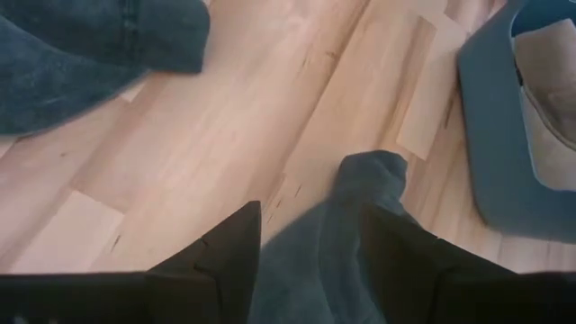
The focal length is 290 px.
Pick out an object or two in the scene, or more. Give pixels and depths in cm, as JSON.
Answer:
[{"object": "dark hat", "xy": [351, 226], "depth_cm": 20.9}]

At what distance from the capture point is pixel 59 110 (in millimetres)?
218

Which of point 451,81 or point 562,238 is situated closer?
point 562,238

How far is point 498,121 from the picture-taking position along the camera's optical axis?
286 mm

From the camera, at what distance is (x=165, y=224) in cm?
23.0

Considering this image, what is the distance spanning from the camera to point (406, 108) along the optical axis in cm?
32.4

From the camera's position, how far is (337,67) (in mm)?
309

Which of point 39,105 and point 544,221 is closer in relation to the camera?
point 39,105

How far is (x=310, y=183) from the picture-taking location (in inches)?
10.70

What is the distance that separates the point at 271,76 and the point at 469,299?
26.0 centimetres

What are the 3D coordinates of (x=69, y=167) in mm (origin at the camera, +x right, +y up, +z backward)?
(-165, -3, -219)

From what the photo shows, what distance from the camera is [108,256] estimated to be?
21.5 cm

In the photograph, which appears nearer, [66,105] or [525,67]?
[66,105]

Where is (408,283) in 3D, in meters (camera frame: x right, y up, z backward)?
(0.031, -0.030, -0.073)

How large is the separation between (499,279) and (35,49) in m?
0.278

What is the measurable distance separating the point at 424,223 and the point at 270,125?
18.7 cm

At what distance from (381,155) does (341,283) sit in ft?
0.346

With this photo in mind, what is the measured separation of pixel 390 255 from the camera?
0.268 feet
